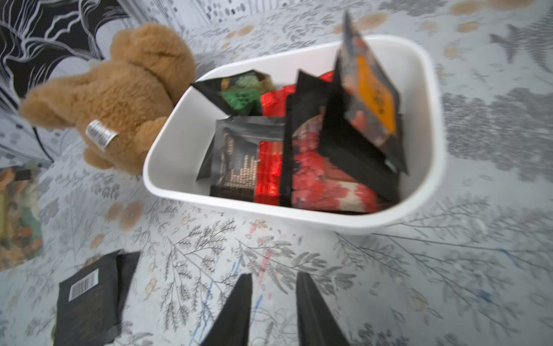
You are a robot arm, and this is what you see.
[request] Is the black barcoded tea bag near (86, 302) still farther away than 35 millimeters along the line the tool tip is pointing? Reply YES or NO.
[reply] YES
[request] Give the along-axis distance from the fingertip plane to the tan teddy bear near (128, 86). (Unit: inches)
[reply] The tan teddy bear near (128, 86): 7.5 inches.
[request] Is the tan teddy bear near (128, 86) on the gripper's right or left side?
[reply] The tan teddy bear near (128, 86)? left.
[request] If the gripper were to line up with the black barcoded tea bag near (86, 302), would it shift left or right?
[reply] My answer: left.
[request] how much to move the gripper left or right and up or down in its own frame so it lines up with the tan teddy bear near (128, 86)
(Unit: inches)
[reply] It's 7.1 inches left and 2.8 inches up in the gripper's frame.
